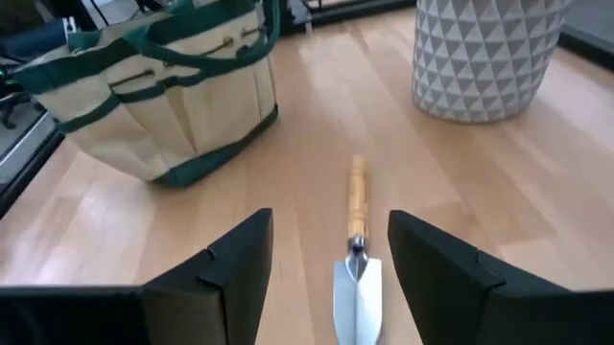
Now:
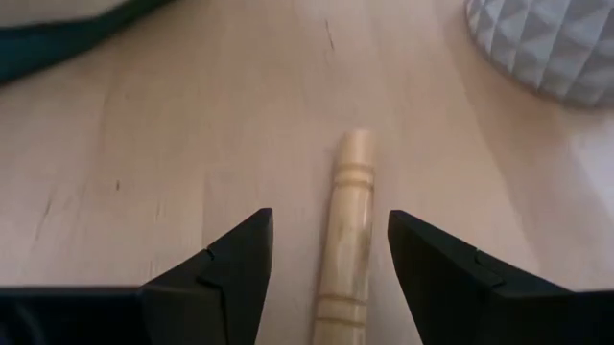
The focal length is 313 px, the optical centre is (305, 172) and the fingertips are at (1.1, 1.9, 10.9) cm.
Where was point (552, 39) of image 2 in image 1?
[456, 82]
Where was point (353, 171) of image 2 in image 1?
[354, 175]
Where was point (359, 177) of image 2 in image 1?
[357, 177]
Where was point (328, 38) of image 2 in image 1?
[341, 127]
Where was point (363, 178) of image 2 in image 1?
[359, 177]
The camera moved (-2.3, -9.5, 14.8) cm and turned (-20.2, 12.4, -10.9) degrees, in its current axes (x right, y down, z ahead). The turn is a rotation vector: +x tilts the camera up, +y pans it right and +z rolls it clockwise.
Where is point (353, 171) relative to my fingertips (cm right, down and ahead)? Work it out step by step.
Same point in image 1: (354, 175)
Lens distortion: small
Without the rotation = (354, 175) rotated by (20.2, -12.4, 10.9) degrees = (296, 64)
Shift in y = 64 − 171 = -107 px
Pixels from centre = 64 − 172 = -108 px
Depth = (focal length × move down − pixels from centre × move ahead) ÷ shift = (313 × (-9.5) − (-108) × 14.8) ÷ (-107) = (-2973.5 − (-1598.4)) ÷ (-107) = -1375.1 ÷ (-107) = 12.9 cm
Right of the camera = (x − centre x) × depth ÷ focal length = (353 − 305) × 12.9 ÷ 313 = 2.0 cm
Down from the camera = (y − centre y) × depth ÷ focal length = (171 − 172) × 12.9 ÷ 313 = 0.0 cm
From the fingertips = (right, down, depth) − fingertips = (2.0, 0.0, 12.9) − (1.1, 1.9, 10.9) = (0.9, -1.9, 2.0) cm
Between the fingers? no
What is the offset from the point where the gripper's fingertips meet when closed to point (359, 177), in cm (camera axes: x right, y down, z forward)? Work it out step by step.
Same point in image 1: (357, 177)
Lens distortion: small
Without the rotation = (357, 177) rotated by (20.2, -12.4, 10.9) degrees = (298, 67)
Shift in y = 67 − 177 = -110 px
Pixels from centre = 67 − 172 = -105 px
Depth = (focal length × move down − pixels from centre × move ahead) ÷ shift = (313 × (-9.5) − (-105) × 14.8) ÷ (-110) = (-2973.5 − (-1554)) ÷ (-110) = -1419.5 ÷ (-110) = 12.9 cm
Right of the camera = (x − centre x) × depth ÷ focal length = (359 − 305) × 12.9 ÷ 313 = 2.2 cm
Down from the camera = (y − centre y) × depth ÷ focal length = (177 − 172) × 12.9 ÷ 313 = 0.2 cm
From the fingertips = (right, down, depth) − fingertips = (2.2, 0.2, 12.9) − (1.1, 1.9, 10.9) = (1.1, -1.7, 2.0) cm
Between the fingers? no
